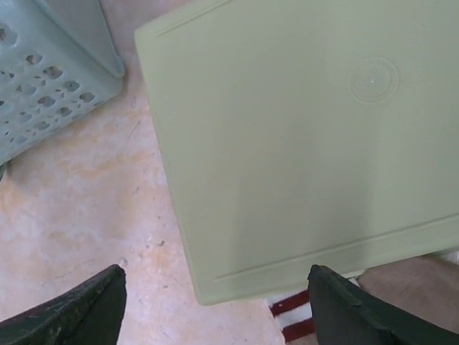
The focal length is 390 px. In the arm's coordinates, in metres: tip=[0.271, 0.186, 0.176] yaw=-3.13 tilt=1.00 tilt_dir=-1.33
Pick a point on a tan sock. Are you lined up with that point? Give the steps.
Tan sock: at (426, 295)
Going straight down, the gripper lands at: (267, 266)
Gap right in the picture: about 0.094 m
Gap up in the picture: about -0.020 m
Picture right, in the arm's axes = (cos(yaw), sin(yaw)) = (cos(-3.13), sin(-3.13)) = (-1.000, -0.012)
Picture up, in the arm's axes = (-sin(yaw), cos(yaw)) = (0.012, -1.000)
Move = gap right * picture right + gap up * picture up = 0.094 * (-1.000, -0.012) + (-0.020) * (0.012, -1.000) = (-0.094, 0.019) m
Goal = tip + move = (0.271, 0.186) + (-0.094, 0.019) = (0.177, 0.205) m
Length of the move = sqrt((-0.094)^2 + 0.019^2) = 0.096 m
Lined up (within 0.02 m)? 0.096 >= 0.02, so no
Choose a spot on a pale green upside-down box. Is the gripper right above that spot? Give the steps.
Pale green upside-down box: at (347, 128)
Going straight down, the gripper lands at: (267, 266)
Gap right in the picture: about 0.046 m
Gap up in the picture: about 0.075 m
Picture right, in the arm's axes = (cos(yaw), sin(yaw)) = (cos(-3.13), sin(-3.13)) = (-1.000, -0.012)
Picture up, in the arm's axes = (-sin(yaw), cos(yaw)) = (0.012, -1.000)
Move = gap right * picture right + gap up * picture up = 0.046 * (-1.000, -0.012) + 0.075 * (0.012, -1.000) = (-0.045, -0.076) m
Goal = tip + move = (0.271, 0.186) + (-0.045, -0.076) = (0.226, 0.110) m
Length of the move = sqrt((-0.045)^2 + (-0.076)^2) = 0.088 m
Lined up (within 0.02 m)? 0.088 >= 0.02, so no
